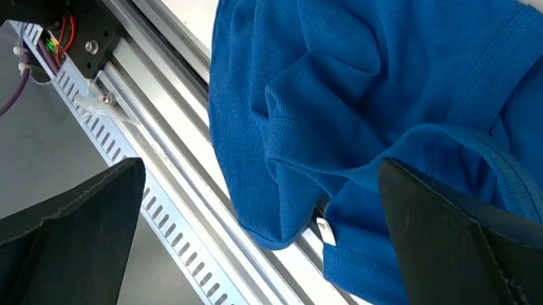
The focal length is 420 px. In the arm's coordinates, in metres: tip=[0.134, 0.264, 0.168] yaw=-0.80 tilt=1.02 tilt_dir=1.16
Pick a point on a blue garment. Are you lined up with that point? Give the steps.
Blue garment: at (364, 45)
Where the gripper would land, going straight down: (369, 149)
Error right in the image: about -0.003 m
Error up in the image: about 0.066 m
Image right, in the arm's axes = (cos(yaw), sin(yaw)) = (cos(-0.80), sin(-0.80)) = (0.697, -0.717)
Image up, in the arm's axes = (-sin(yaw), cos(yaw)) = (0.717, 0.697)
Move = error right * image right + error up * image up = -0.003 * (0.697, -0.717) + 0.066 * (0.717, 0.697) = (0.045, 0.048) m
Goal = tip + move = (0.134, 0.264) + (0.045, 0.048) = (0.179, 0.312) m
Distance to move = sqrt(0.045^2 + 0.048^2) = 0.066 m
Lined up (within 0.02 m)? 0.066 >= 0.02, so no
